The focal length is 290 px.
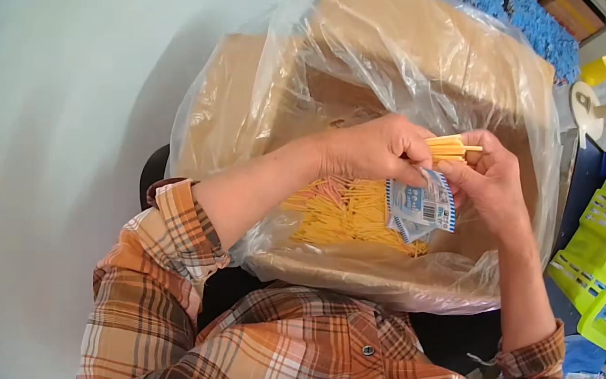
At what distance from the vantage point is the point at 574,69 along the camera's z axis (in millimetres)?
786

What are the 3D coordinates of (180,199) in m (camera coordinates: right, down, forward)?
(-0.109, 0.008, 0.242)

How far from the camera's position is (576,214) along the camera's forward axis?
1.157ft

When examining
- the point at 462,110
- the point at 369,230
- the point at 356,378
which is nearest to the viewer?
the point at 356,378

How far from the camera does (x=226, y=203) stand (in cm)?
25.8

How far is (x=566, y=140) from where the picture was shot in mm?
371

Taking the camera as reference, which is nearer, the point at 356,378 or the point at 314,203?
the point at 356,378

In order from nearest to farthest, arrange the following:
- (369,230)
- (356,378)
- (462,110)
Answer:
(356,378) → (462,110) → (369,230)

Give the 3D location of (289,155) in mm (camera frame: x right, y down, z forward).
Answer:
(-13, -31, 270)

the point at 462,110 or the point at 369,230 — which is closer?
the point at 462,110

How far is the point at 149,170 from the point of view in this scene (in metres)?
0.37

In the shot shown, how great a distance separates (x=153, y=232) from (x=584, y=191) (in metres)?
0.66

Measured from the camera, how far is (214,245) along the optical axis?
250 millimetres

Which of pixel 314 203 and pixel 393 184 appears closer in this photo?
pixel 393 184

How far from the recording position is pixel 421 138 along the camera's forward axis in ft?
0.87

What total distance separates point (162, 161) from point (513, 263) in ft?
1.46

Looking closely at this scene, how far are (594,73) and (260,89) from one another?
1.77 metres

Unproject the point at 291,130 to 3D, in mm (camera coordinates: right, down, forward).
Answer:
(-14, -66, 329)

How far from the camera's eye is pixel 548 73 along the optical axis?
308mm

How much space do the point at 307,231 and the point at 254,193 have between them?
274 millimetres

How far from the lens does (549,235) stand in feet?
0.95

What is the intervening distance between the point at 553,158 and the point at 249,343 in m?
0.41

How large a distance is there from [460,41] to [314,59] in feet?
0.63
